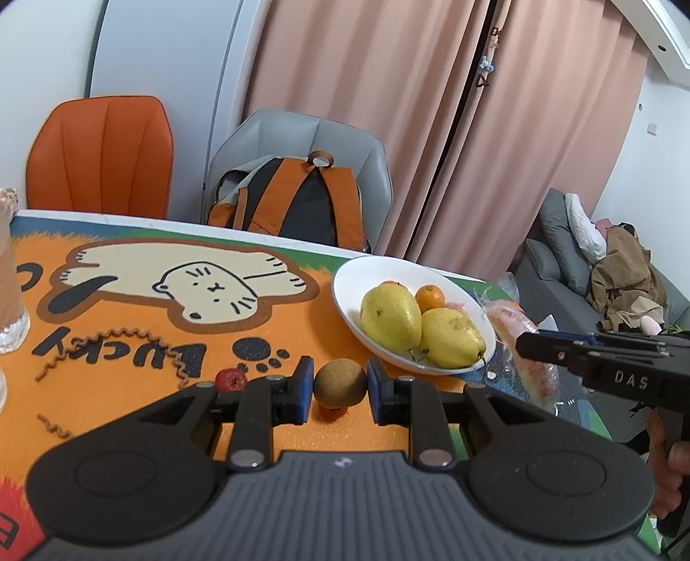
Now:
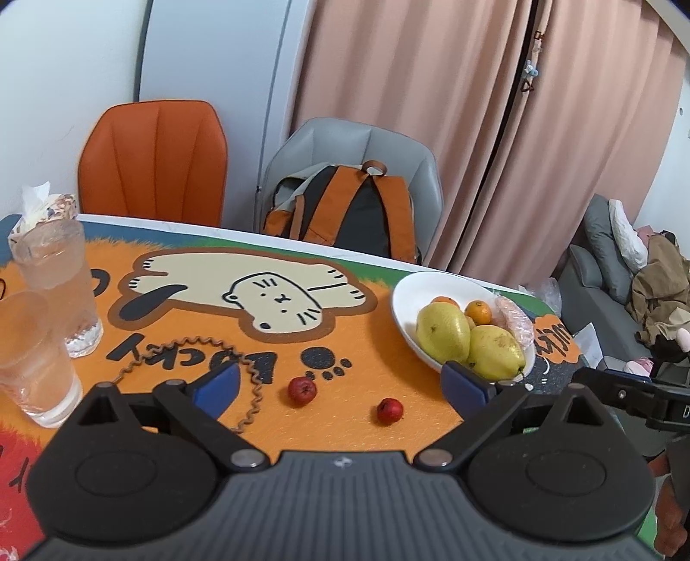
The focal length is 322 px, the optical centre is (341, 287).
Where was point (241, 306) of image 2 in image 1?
[171, 296]
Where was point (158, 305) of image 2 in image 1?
[87, 297]
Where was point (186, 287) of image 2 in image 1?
[116, 278]
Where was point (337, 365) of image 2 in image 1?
[273, 356]
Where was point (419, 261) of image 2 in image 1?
[368, 253]
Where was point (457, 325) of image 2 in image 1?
[406, 307]
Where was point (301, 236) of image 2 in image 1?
[243, 228]
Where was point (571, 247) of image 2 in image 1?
[527, 241]
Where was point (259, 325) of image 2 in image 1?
[189, 315]
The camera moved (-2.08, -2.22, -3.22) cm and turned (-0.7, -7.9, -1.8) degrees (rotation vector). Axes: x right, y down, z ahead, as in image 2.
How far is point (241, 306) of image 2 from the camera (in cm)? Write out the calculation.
Same point in image 1: (171, 296)
Lens distortion: too large to triangulate
Estimated depth ≈ 37.0 cm
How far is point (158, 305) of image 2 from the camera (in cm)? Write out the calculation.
Same point in image 1: (87, 297)
Lens distortion: too large to triangulate
Estimated depth ≈ 33.7 cm
